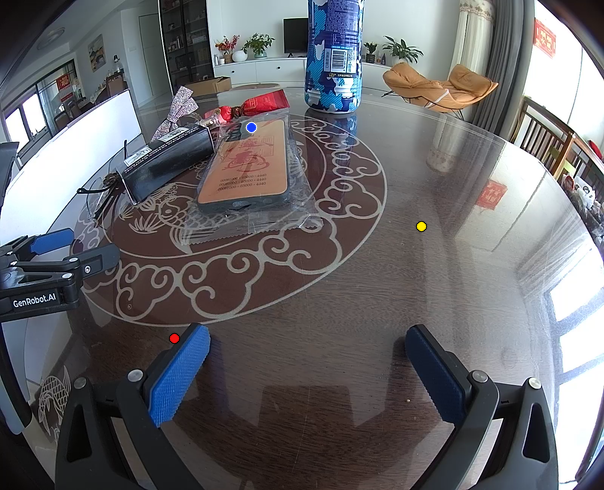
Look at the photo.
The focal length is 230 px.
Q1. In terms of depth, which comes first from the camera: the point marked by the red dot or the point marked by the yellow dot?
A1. the point marked by the red dot

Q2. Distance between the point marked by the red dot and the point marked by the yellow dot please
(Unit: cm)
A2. 19.4 cm

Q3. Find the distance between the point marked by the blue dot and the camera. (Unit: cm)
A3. 24.8 cm

